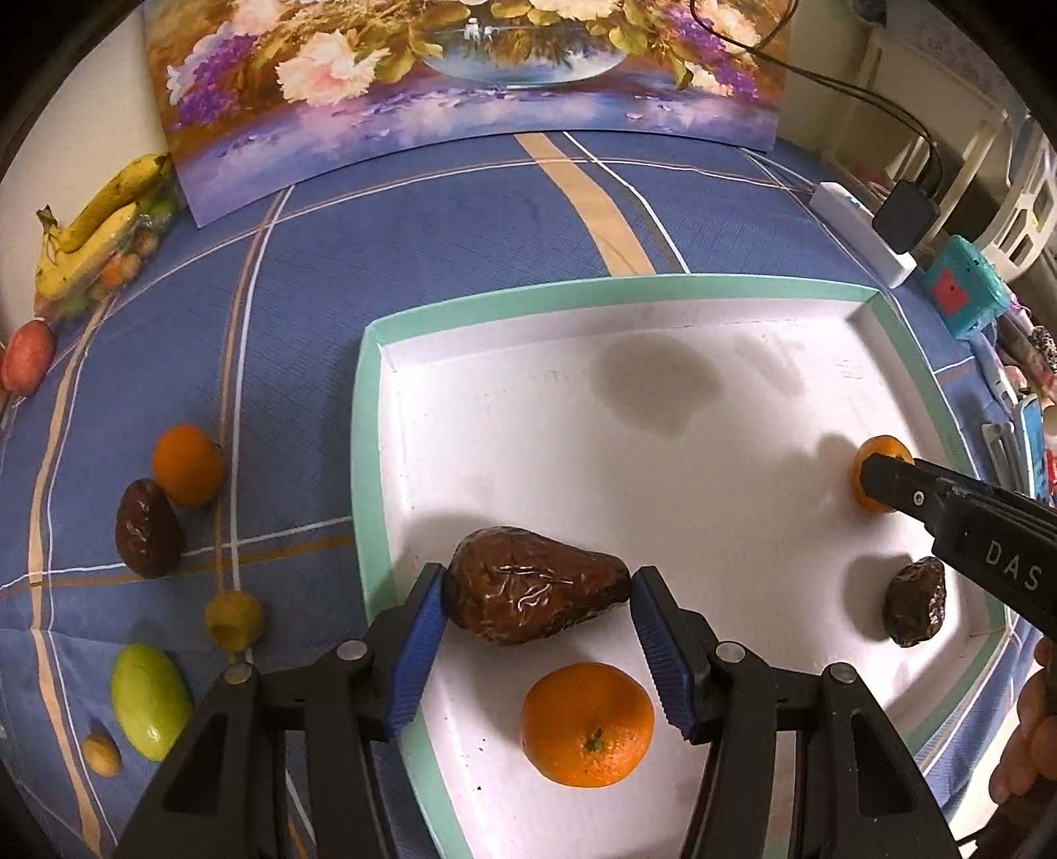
Estimate where the dark brown wrinkled avocado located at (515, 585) is relative to the camera in 3D, returning x, y, z in centimeters with axes x forward, y right, z down.
(10.0, -0.5, 3.1)
